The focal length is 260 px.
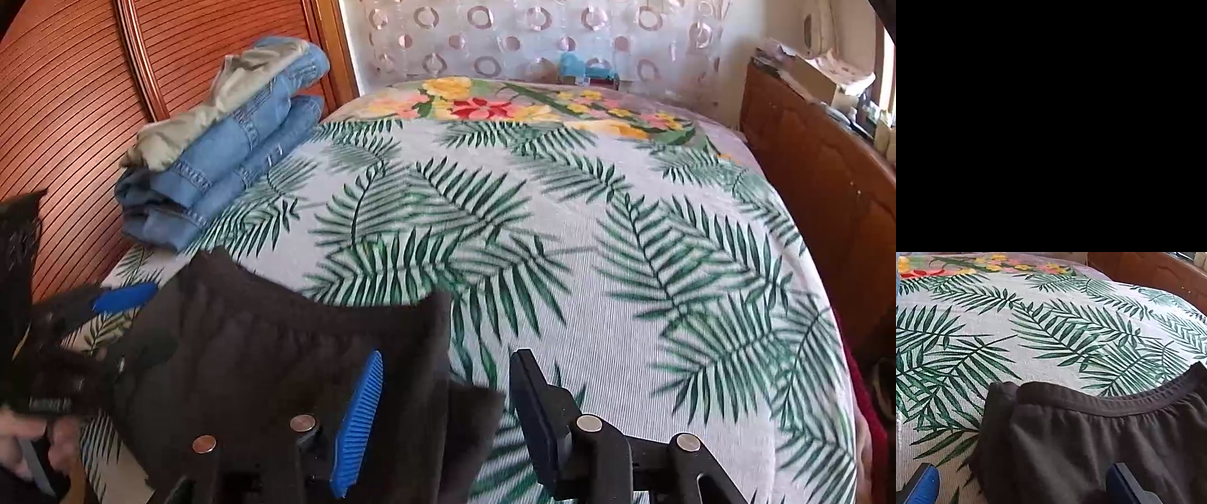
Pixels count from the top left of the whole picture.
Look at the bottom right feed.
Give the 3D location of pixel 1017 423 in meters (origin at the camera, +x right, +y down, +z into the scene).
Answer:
(-0.017, 0.023, 0.127)

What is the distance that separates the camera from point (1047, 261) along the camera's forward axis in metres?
1.306

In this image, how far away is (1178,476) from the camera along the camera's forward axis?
136 mm

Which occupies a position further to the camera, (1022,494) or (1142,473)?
(1142,473)

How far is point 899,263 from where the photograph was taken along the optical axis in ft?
3.186

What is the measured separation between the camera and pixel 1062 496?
0.340 feet

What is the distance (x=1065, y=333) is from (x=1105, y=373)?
0.192 feet

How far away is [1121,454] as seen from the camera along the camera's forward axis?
0.441ft

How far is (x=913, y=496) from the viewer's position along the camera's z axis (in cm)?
8.0

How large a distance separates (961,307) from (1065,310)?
11.4cm

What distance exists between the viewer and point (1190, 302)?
1315 millimetres

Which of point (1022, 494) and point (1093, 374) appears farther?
point (1093, 374)

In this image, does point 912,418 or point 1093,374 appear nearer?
point 912,418

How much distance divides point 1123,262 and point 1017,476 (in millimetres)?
1945

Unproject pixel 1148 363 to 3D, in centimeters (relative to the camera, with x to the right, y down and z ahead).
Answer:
(9.7, -1.6, 24.5)

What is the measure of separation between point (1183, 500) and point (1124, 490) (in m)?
0.060

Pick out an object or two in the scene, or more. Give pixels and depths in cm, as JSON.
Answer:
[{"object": "black pants", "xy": [1112, 455], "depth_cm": 13.2}]

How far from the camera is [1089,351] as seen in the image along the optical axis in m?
0.232
